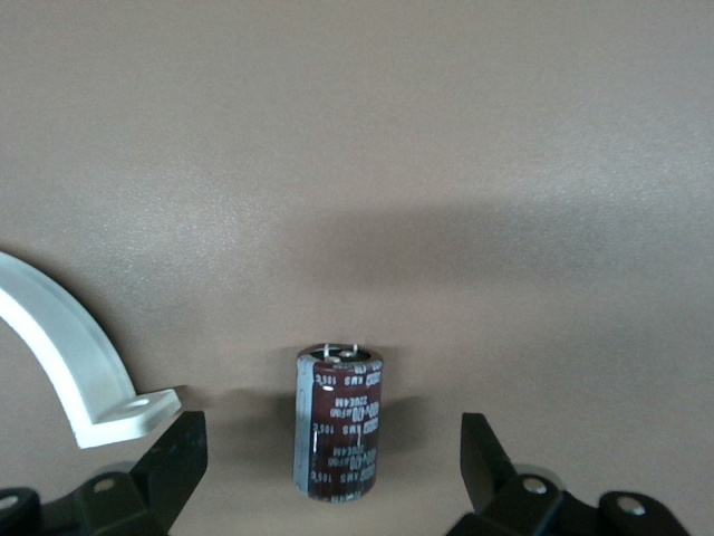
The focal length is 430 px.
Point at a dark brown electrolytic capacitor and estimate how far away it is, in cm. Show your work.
Location: (338, 426)
Edges: (294, 420), (379, 425)
Apparent span = sqrt((379 - 294)^2 + (425 - 420)^2) = 85 px
True span ≈ 2.8 cm
Distance from the camera = focal length * true span / apparent span = 430 * 2.8 / 85 = 14.2 cm
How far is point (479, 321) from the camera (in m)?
0.166
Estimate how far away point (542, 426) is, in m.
0.170
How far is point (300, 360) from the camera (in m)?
0.145
